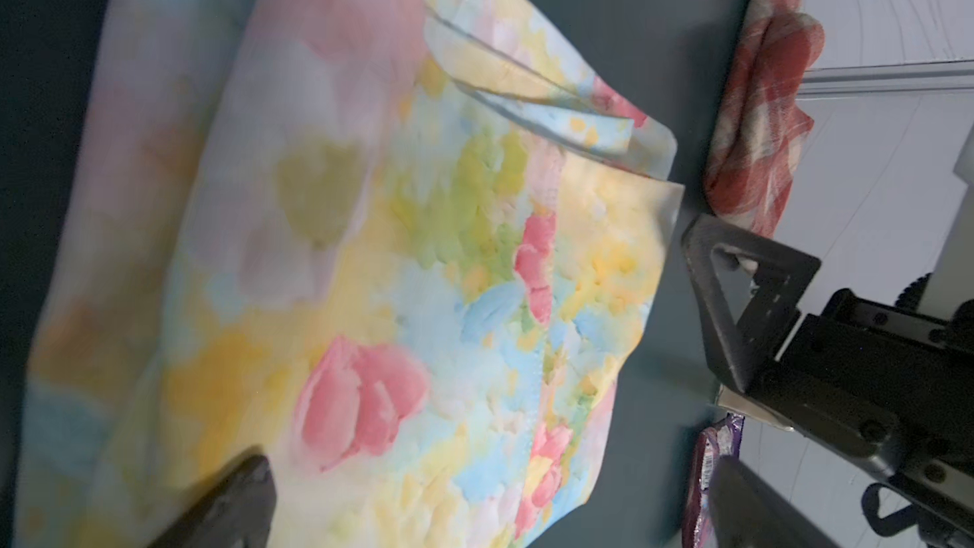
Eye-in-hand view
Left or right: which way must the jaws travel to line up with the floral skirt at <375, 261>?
left

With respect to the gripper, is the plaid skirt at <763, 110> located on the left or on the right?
right

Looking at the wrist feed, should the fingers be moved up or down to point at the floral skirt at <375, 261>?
up

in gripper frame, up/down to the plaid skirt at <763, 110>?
0.5 cm up

